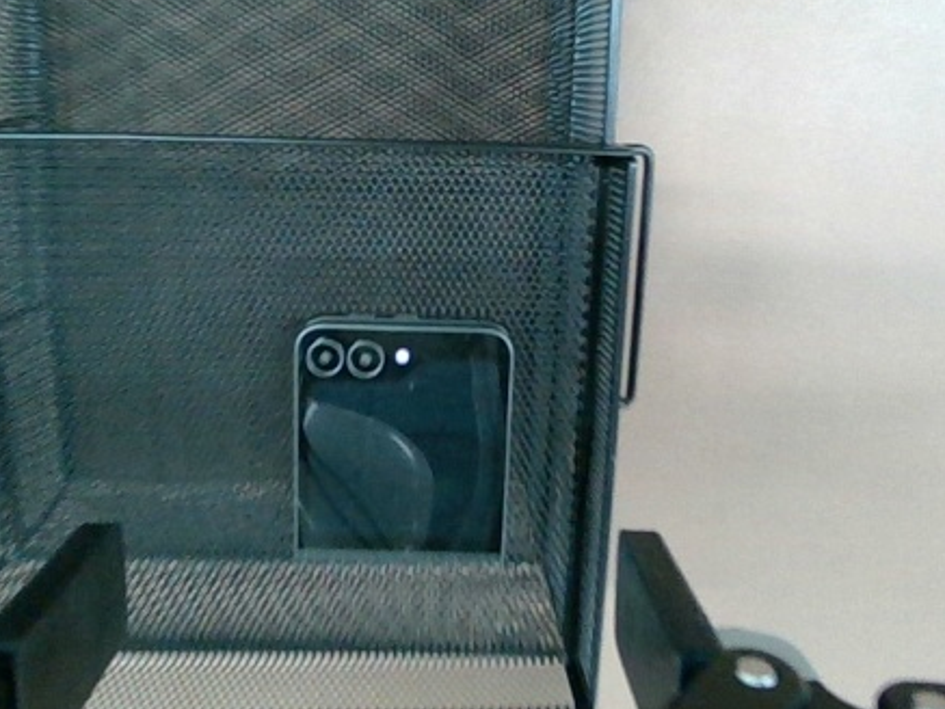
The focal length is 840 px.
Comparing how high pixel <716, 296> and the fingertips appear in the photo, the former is higher.
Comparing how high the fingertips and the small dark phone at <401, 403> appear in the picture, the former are lower.
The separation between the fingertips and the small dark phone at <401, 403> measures 11.0 cm.
